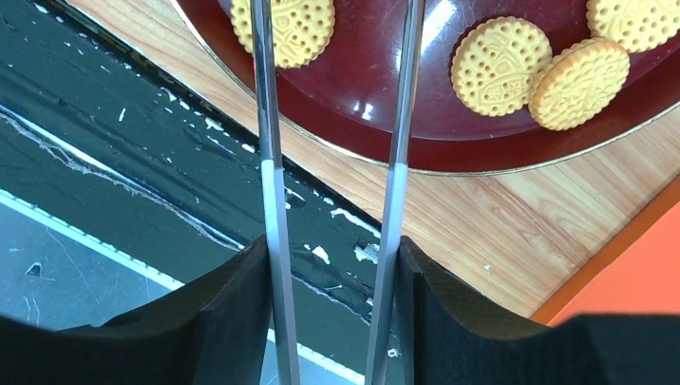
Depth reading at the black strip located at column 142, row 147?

24 centimetres

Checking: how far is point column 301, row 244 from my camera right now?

27 centimetres

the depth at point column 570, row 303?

28 centimetres

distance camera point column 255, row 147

24 centimetres

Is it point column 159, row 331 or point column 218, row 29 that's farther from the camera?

Point column 218, row 29

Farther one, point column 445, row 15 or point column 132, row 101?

Point column 132, row 101

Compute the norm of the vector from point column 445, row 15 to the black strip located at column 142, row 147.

18 centimetres

